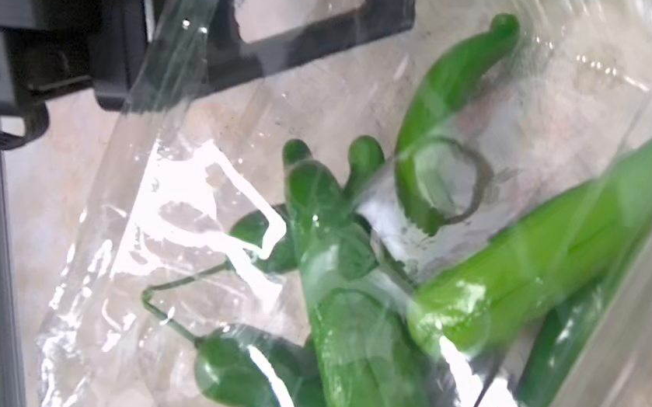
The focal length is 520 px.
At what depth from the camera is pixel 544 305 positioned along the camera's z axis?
0.394 ft

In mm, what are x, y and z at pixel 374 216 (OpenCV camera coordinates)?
(16, 4, 160)

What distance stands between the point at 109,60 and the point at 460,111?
97mm

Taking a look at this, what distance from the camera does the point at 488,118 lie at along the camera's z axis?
17.9 cm

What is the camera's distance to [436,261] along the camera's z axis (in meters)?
0.15

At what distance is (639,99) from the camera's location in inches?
5.73

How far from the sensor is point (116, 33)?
0.15 meters

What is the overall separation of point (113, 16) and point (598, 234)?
0.418 feet

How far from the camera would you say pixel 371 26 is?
158mm

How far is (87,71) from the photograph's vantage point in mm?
153

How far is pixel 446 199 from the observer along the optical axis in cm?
16.2

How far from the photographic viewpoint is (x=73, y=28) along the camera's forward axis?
0.463 feet

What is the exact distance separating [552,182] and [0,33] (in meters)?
0.14

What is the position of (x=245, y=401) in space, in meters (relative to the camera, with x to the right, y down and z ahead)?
(-0.022, 0.057, 0.173)

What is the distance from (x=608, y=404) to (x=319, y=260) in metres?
0.09

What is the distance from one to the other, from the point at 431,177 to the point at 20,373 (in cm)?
29.7

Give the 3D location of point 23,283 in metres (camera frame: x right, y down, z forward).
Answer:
(-0.175, 0.048, 0.385)
